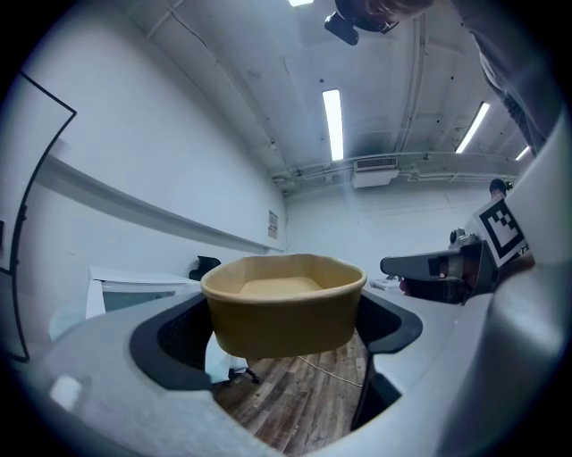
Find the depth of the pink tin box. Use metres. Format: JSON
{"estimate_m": null}
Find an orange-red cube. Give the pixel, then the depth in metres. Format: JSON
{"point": null, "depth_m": null}
